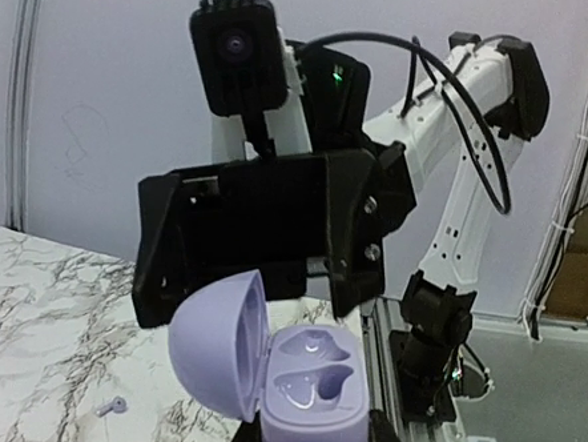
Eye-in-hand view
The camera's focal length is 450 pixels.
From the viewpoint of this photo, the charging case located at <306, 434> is 7.1 cm away.
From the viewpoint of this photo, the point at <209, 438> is 41.4 cm away.
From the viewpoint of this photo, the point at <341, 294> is 14.0 cm away.
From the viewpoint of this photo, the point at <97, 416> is 40.7 cm away.
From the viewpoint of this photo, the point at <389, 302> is 77.0 cm away.
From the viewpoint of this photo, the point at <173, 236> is 18.1 cm away.
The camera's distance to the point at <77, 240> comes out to 82.0 cm.
